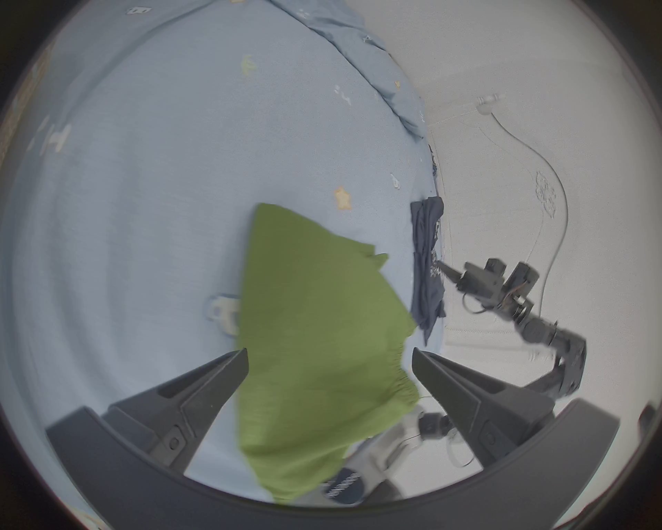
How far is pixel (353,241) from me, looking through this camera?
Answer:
10.0 in
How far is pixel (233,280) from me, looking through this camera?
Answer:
5.4 in
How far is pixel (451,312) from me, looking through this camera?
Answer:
28.3 in
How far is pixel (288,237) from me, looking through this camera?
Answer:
6.3 in
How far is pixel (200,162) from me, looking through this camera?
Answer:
4.5 in
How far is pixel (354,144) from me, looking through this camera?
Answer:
11.2 in
